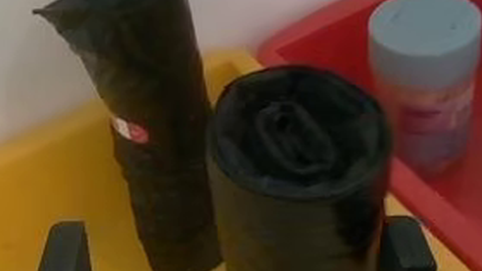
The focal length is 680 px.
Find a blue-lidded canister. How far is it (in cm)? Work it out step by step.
Pixel: (424, 31)
Endpoints: (375, 81), (474, 81)
Size in pixels = 474 - 375 = 99 px
Real size ≈ 4.4 cm
Distance = focal length × real size / size in pixels = 680 × 4.4 / 99 = 30.2 cm
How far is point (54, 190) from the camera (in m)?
0.34
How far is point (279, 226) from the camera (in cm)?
15.4
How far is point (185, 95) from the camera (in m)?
0.27
